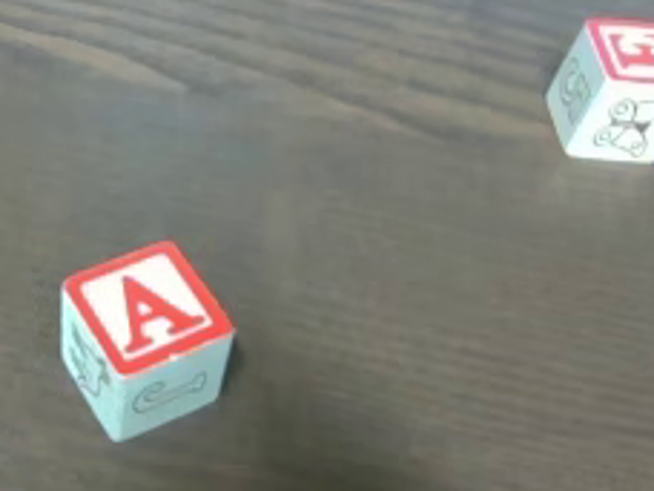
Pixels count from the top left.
Prompt: Tell me how far into the scene the point at (368, 30) sits, measured from the camera. [centimetres]
Response: The depth is 34.0 cm.

Prompt: Say which is more distant from the camera: the point at (61, 228) or the point at (325, 162).
Response: The point at (325, 162) is farther.

Prompt: Can you tell how far the point at (618, 328) is from the camera? [centimetres]
Response: The point at (618, 328) sits about 27.5 cm away.

